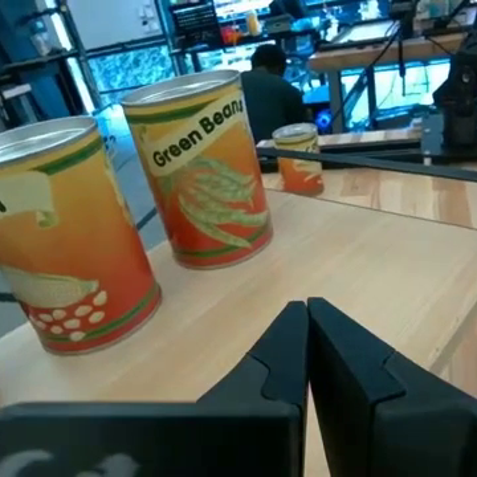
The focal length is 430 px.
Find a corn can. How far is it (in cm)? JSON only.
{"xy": [53, 239], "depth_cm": 18.0}
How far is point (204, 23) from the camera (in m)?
4.13
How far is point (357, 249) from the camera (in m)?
0.24
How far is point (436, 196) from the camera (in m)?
0.59
